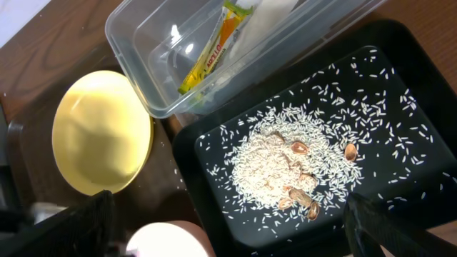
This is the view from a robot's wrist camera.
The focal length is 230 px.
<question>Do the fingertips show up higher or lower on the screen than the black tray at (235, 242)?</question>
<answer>In the frame, the fingertips appear higher than the black tray at (235, 242).</answer>
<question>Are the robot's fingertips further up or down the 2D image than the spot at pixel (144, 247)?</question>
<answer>In the 2D image, the robot's fingertips appear further up.</answer>
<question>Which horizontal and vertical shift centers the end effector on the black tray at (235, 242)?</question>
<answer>Before approaching the black tray at (235, 242), the arm must first move 0.4 in to the right and 6.9 in down.</answer>
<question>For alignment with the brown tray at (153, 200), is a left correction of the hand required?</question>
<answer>Yes</answer>
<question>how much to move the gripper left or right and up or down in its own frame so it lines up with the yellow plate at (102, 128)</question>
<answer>To line the gripper up with the yellow plate at (102, 128) in its own frame, it should move 7.6 in to the left and 3.1 in down.</answer>
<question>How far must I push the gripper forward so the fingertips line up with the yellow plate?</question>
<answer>The yellow plate lies ahead of the gripper tips, along the gripper axis, by 9.9 in.</answer>
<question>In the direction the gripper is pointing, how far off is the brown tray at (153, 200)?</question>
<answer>In the gripper's forward direction, the gap from the tips to the brown tray at (153, 200) measures 7.0 in.</answer>
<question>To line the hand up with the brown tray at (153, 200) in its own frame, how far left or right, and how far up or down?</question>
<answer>Aligning the claw with the brown tray at (153, 200) in gripper coordinates takes 4.1 in to the left and 6.1 in down.</answer>
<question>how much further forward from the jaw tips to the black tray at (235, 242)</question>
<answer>Only counting the approach direction, the black tray at (235, 242) is forward of the fingertip plane by 5.1 in.</answer>
